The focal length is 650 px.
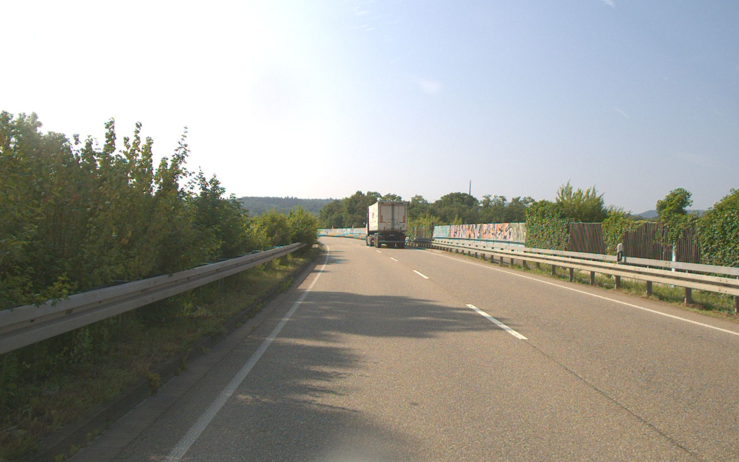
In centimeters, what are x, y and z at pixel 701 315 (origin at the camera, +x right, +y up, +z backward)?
(642, -157, -1255)

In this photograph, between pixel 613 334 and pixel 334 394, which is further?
pixel 613 334

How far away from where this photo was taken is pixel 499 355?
819cm

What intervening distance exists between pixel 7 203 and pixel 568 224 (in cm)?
2913

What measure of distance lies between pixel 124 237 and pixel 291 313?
5.09 metres

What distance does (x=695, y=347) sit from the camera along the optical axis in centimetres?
935

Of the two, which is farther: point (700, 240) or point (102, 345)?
point (700, 240)

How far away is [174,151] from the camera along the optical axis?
29.4 ft

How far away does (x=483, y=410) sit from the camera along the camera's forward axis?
5696 millimetres

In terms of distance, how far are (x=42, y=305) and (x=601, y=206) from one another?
1332 inches

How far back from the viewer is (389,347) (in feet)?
28.5

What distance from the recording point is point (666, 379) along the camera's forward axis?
6942mm

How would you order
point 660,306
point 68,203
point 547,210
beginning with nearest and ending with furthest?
point 68,203, point 660,306, point 547,210

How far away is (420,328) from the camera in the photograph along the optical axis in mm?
10465

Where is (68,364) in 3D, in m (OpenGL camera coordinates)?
(-2.76, -1.16, -6.01)

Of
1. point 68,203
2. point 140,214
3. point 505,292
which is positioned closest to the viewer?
point 68,203

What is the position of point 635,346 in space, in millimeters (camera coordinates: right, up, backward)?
(3691, -1519, -8996)

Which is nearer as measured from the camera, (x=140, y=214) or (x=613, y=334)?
(x=140, y=214)

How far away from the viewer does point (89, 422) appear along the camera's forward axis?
4.84m

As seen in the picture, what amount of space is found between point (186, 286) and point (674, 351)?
6796mm

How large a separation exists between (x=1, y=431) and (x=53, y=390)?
86cm

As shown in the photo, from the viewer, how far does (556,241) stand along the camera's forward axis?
32726mm

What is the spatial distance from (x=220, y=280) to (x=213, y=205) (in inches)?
59.5
